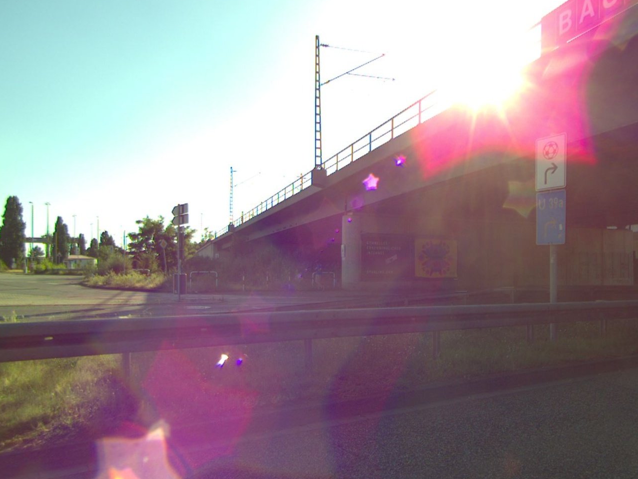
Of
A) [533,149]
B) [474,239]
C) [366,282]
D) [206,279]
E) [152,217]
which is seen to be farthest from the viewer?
[152,217]

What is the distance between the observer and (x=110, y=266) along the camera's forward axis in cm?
3610

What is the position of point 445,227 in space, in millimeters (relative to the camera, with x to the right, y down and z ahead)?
(8686, -798, 33742)

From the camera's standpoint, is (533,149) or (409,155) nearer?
(533,149)

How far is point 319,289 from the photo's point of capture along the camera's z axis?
27.2m

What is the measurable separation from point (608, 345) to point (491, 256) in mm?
28796

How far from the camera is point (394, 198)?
91.6 feet

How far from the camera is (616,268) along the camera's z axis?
41.5 m

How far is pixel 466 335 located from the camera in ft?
25.6

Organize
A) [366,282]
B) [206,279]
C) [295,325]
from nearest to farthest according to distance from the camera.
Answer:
[295,325] → [206,279] → [366,282]

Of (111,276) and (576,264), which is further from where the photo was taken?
(576,264)

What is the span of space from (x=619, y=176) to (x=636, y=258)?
28995 millimetres

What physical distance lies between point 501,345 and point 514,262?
104 ft

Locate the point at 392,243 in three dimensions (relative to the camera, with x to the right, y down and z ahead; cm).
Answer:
(472, 22, 3169)

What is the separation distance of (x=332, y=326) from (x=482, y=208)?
98.9ft

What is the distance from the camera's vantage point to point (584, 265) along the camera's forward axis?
131 feet

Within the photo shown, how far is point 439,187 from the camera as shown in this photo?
23710mm

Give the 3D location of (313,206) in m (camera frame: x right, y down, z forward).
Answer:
(-0.43, -2.52, 39.61)

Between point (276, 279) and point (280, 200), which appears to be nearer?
point (276, 279)

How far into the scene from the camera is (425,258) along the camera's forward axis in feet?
108

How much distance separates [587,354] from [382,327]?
3.48 metres

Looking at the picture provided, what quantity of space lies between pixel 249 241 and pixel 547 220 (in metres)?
42.8

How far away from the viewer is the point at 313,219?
139 ft
